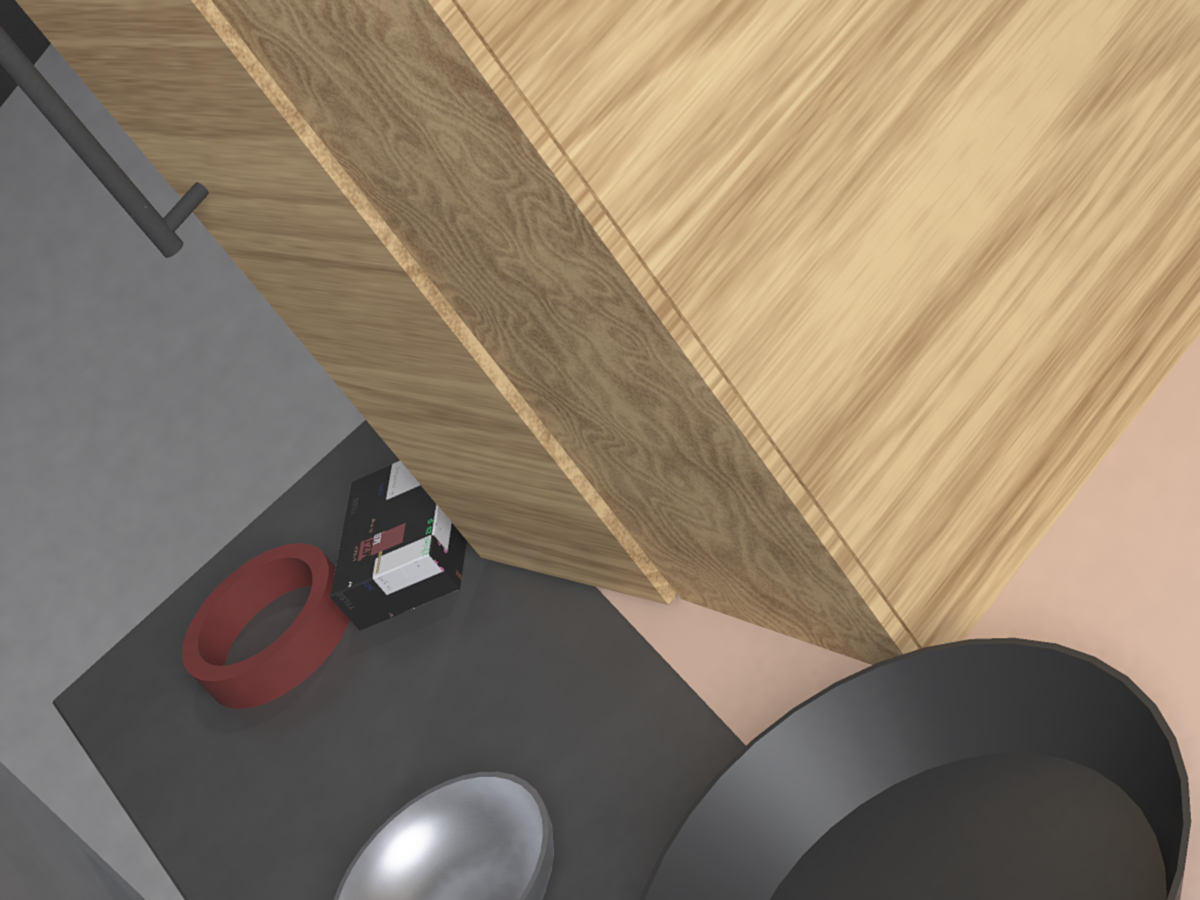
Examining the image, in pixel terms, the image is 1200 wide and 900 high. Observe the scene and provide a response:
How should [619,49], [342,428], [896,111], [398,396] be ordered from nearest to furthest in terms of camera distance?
[619,49] < [896,111] < [398,396] < [342,428]

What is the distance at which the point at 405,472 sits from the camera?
4.735 feet

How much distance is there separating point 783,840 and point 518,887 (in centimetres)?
14.6

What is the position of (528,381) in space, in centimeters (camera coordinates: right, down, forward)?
(-3.2, -3.0, 118.2)

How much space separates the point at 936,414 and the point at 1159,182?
159mm

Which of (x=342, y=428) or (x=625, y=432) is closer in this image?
(x=625, y=432)

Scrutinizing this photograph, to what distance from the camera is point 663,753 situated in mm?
1209

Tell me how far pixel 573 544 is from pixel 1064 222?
29.7 centimetres

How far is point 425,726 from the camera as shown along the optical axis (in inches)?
52.06

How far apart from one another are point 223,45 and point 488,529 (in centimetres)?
34.8

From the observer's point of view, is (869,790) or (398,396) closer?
(869,790)

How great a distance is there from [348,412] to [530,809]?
6.816 ft

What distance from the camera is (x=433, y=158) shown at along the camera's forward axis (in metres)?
1.051

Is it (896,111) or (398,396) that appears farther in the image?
(398,396)

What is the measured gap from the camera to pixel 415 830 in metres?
1.234

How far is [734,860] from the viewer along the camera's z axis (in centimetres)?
109.8

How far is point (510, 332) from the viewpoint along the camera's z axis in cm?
114.8

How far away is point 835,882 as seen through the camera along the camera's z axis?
1.085 meters

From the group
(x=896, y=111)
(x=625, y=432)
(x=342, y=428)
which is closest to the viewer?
(x=896, y=111)

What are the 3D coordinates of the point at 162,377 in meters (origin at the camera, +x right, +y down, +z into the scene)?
(-0.592, -0.098, 3.591)

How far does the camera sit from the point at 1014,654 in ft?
3.498

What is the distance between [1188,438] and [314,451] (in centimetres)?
215.1

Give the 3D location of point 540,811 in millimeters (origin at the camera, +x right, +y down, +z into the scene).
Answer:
(-26, 160, 1177)
